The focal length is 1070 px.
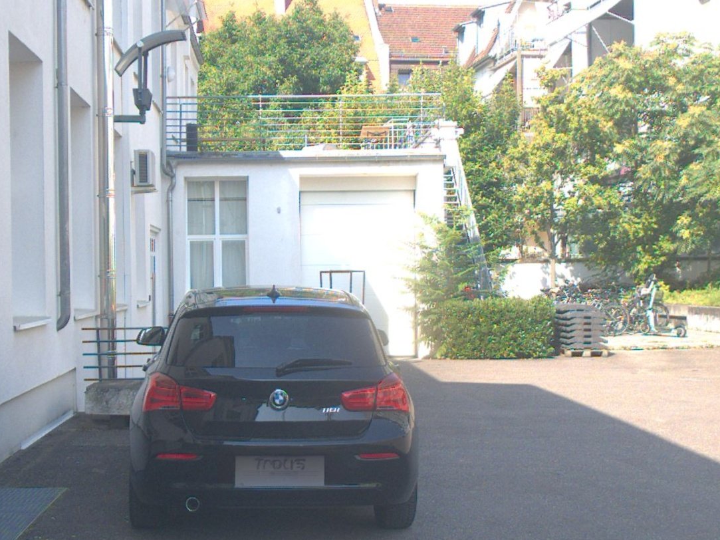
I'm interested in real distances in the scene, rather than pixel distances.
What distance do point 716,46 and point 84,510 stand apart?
2687cm

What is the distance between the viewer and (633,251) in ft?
99.2

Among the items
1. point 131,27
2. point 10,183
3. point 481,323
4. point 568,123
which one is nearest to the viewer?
point 10,183

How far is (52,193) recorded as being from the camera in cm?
1043

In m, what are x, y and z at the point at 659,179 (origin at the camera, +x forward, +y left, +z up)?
(28.76, -7.80, 2.26)

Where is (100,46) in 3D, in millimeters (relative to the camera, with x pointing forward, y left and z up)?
(13335, 3265, 2685)

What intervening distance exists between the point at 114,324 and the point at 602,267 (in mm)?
23368

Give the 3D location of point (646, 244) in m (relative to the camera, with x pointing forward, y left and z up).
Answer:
(30.77, -8.00, 0.68)

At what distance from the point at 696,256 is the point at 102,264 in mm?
24961

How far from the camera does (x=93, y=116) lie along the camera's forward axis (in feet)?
42.6

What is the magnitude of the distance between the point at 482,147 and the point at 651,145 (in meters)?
6.40

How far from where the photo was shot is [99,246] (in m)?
13.3

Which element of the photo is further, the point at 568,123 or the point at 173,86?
the point at 568,123

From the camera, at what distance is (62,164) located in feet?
35.6

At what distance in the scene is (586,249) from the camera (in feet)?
104

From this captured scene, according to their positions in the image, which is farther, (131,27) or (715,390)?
(131,27)

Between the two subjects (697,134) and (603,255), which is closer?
(697,134)

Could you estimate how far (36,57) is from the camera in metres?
10.0

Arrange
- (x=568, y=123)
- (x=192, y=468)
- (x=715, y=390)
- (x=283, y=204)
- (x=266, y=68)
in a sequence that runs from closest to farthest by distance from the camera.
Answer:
1. (x=192, y=468)
2. (x=715, y=390)
3. (x=283, y=204)
4. (x=568, y=123)
5. (x=266, y=68)

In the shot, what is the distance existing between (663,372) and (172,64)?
47.7ft

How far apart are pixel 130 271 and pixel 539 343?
8.26m

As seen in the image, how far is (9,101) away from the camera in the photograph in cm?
1011

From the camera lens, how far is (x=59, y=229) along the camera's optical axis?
35.4 feet
